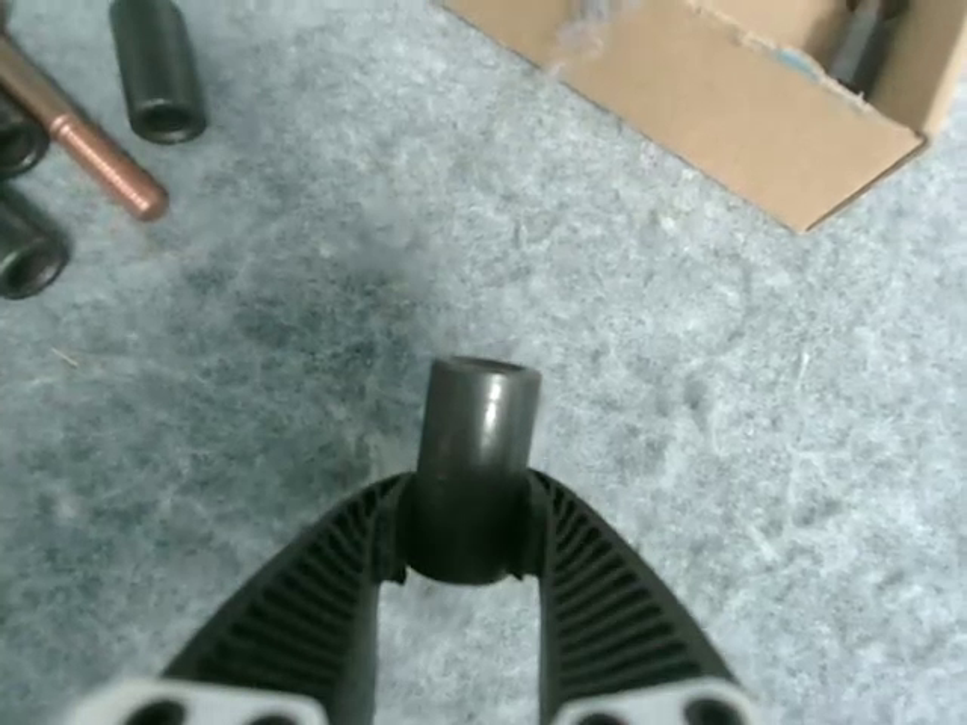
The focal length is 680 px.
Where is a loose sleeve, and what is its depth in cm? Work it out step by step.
Location: (154, 68)
Endpoints: (121, 76), (195, 62)
Size in pixels = √((195 − 121)² + (76 − 62)²) = 75 px
True size ≈ 1.8 cm
Depth = focal length × true size ÷ size in pixels = 680 × 1.8 ÷ 75 = 16.3 cm
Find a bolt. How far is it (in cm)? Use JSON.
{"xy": [83, 139], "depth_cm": 16.2}
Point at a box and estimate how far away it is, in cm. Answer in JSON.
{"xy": [710, 83], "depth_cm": 18.1}
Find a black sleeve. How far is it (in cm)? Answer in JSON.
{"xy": [473, 431], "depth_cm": 10.8}
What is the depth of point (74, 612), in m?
0.142
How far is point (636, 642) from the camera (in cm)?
8.4
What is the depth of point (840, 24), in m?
0.239
